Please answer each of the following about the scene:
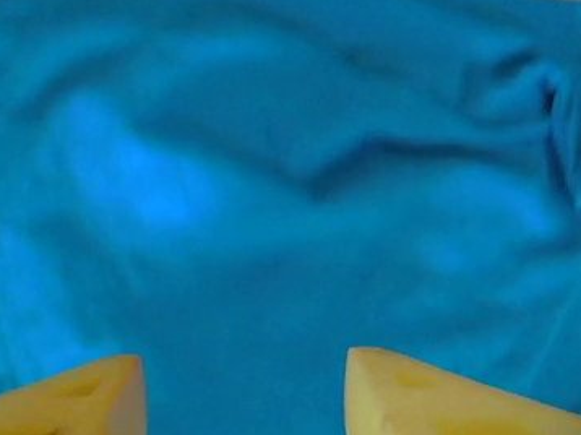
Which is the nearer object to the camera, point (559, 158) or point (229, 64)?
point (229, 64)

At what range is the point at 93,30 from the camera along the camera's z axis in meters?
0.298

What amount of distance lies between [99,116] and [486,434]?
0.257 metres

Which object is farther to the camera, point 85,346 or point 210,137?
point 210,137

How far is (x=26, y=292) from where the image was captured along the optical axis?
0.277 meters

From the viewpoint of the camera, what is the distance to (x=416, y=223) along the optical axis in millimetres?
379

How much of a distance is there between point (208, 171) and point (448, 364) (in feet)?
0.594

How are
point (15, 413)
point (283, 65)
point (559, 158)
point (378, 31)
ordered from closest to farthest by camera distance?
point (15, 413), point (283, 65), point (378, 31), point (559, 158)

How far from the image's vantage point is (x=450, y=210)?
0.389m

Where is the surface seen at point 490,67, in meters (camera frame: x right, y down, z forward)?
(0.129, -0.098, 0.412)

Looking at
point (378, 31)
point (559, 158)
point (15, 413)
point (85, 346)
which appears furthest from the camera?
point (559, 158)

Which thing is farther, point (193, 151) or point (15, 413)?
point (193, 151)

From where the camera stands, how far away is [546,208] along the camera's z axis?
1.388 ft

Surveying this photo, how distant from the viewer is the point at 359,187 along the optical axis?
0.361 metres

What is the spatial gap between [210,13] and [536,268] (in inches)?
10.17

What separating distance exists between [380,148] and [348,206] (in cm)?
4.2

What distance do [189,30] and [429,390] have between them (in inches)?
10.93

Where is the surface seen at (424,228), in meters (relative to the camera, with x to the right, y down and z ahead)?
(0.077, 0.005, 0.381)

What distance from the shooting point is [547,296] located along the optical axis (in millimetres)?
421

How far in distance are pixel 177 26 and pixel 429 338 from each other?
22.5 centimetres

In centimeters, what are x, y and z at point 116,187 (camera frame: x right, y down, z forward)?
(-8.4, -1.5, 29.7)

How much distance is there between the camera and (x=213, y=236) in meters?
0.321

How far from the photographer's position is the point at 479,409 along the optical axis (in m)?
0.076
